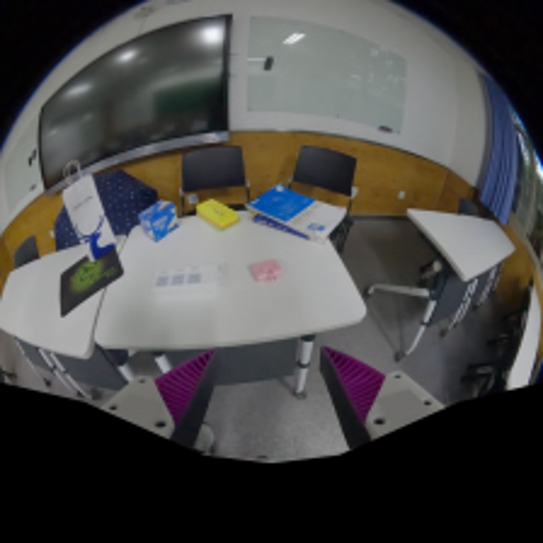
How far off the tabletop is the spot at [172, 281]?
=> 31 mm
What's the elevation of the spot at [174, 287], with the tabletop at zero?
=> 30 mm
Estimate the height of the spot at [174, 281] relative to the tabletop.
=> 32 mm
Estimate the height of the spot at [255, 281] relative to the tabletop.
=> 0 mm
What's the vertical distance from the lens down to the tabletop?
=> 415 mm
